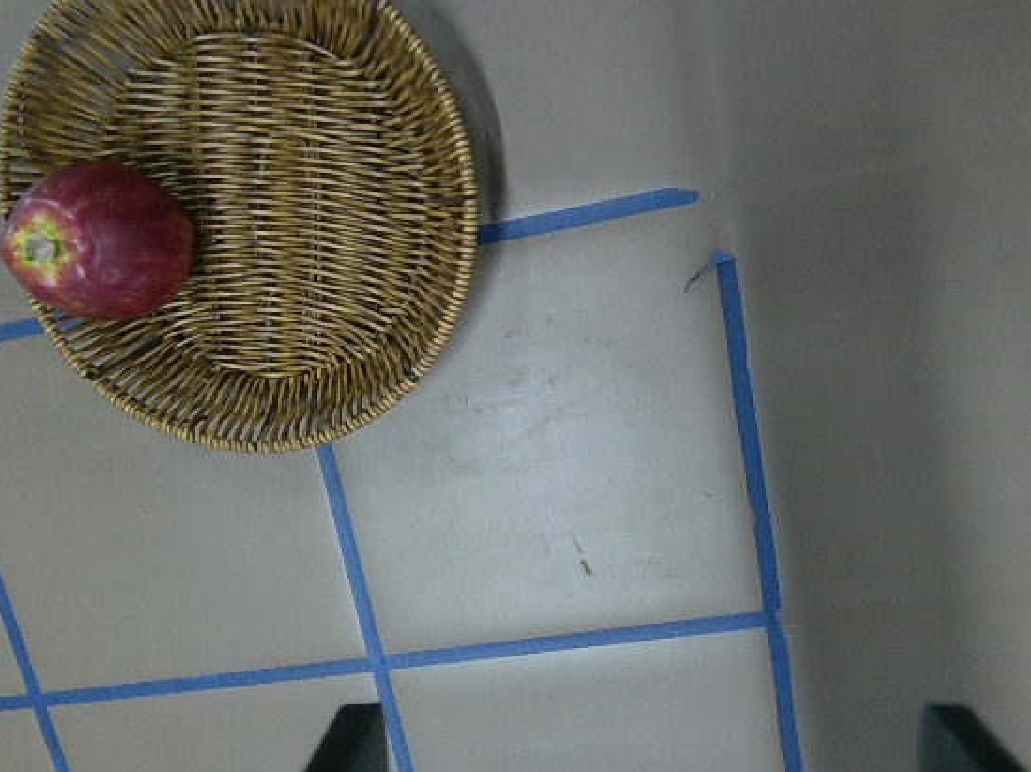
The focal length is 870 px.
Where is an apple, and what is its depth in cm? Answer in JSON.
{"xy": [96, 241], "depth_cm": 42.4}
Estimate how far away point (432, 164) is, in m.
0.450
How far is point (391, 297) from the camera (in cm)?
48.0
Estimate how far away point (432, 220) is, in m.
0.460
